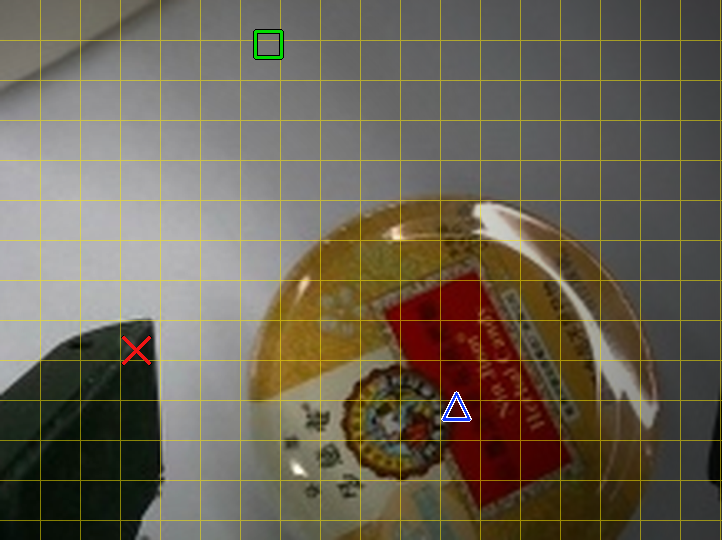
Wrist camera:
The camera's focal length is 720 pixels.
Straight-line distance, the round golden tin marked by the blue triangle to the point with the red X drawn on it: 56 mm.
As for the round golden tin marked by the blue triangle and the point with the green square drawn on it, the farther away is the point with the green square drawn on it.
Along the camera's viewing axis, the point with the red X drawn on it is 89 mm out.
